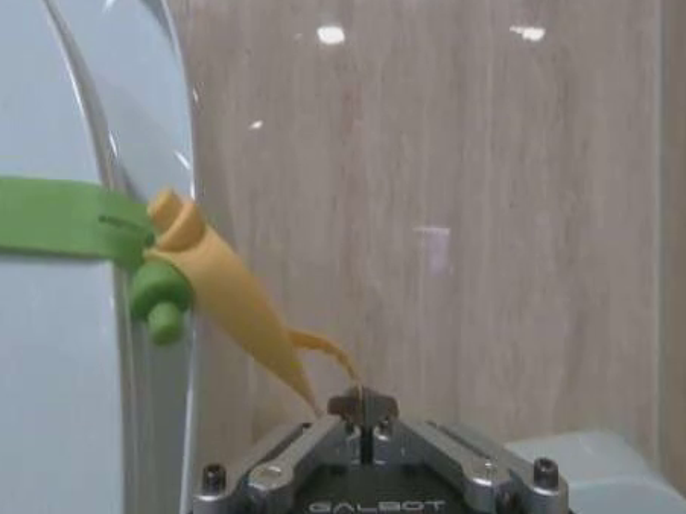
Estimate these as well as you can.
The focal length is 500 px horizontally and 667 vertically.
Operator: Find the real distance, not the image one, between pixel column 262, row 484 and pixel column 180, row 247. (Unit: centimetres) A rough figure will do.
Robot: Around 7 cm.
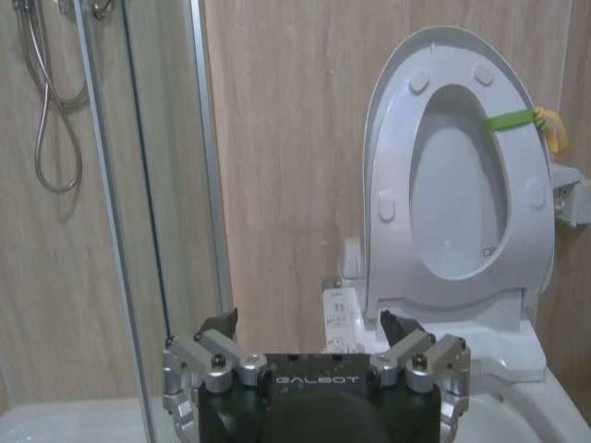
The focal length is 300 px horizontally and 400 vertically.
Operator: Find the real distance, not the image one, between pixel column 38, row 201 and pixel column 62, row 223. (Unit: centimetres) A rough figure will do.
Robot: Around 9 cm.
